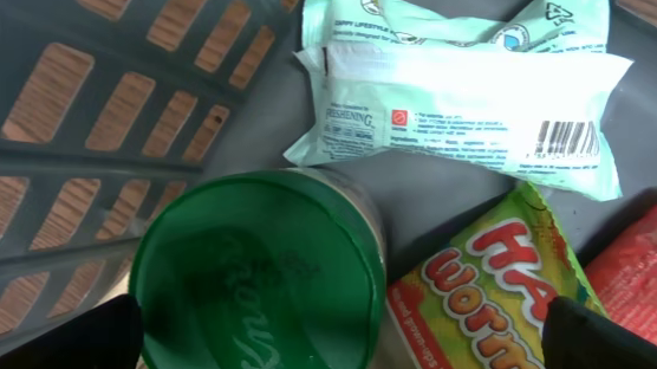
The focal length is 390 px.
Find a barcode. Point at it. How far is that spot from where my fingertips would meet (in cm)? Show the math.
Where the fingertips would meet: at (333, 318), depth ≈ 9.5 cm
Barcode: at (567, 138), depth ≈ 12.0 cm
Ahead = object depth − fingertip depth = 12.0 − 9.5 = 2.5 cm
Right of the fingertips ≈ 7.4 cm
Down from the fingertips ≈ -4.7 cm
Straight-line distance = √(ahead² + right² + down²) = √(2.5² + 7.4² + (-4.7)²) = 9.1 cm
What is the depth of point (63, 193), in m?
0.109
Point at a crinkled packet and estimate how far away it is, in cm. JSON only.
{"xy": [468, 303], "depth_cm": 12.4}
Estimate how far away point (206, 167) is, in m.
0.165
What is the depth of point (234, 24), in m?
0.127
